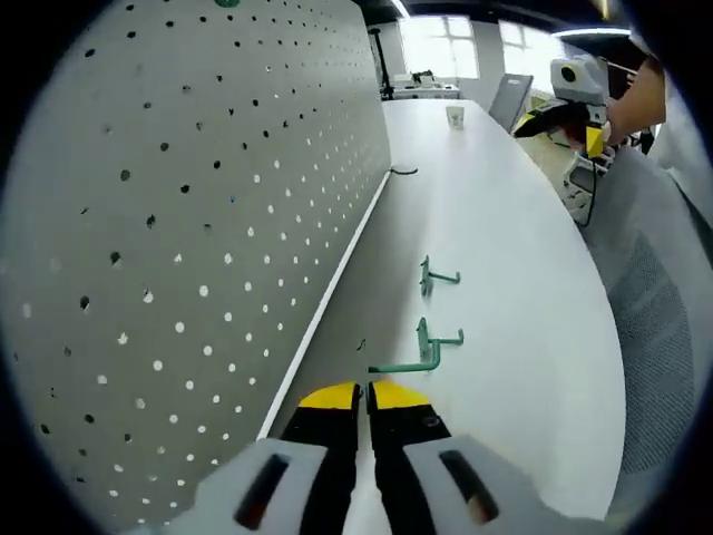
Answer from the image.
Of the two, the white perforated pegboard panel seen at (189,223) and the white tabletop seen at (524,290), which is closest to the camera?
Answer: The white perforated pegboard panel.
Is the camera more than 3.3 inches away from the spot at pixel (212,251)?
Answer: Yes.
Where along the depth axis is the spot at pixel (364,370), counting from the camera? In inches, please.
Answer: 7.7 inches.
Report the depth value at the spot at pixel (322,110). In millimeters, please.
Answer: 197 millimeters.
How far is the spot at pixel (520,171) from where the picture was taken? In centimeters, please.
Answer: 39.8 centimeters.
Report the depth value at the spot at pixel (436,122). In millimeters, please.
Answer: 768 millimeters.
